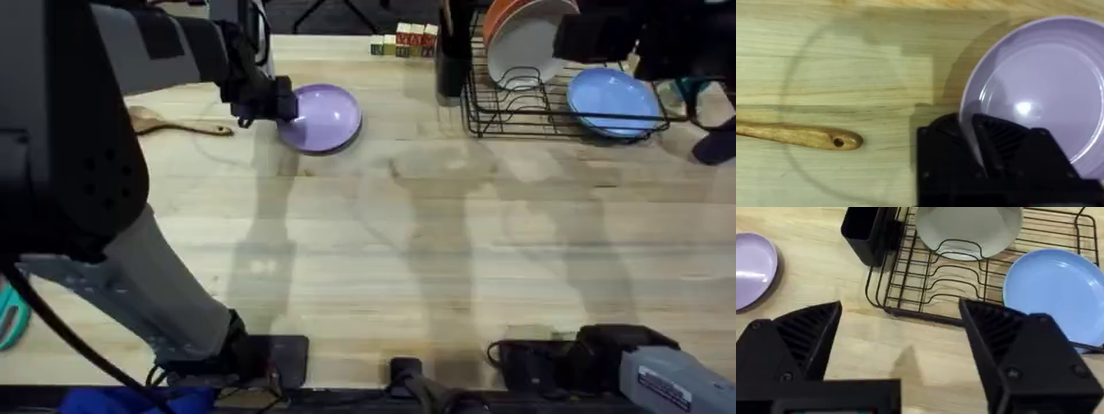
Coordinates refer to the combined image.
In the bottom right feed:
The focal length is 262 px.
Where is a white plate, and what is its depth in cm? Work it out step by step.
Location: (969, 214)
Opposite edges: (916, 218), (1021, 218)
Apparent span = 1021 - 916 = 105 px
Actual span ≈ 17.2 cm
Depth = focal length × actual span / apparent span = 262 × 17.2 / 105 = 42.9 cm
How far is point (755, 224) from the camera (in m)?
0.59
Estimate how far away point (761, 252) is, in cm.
55.6
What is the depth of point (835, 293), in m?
0.51
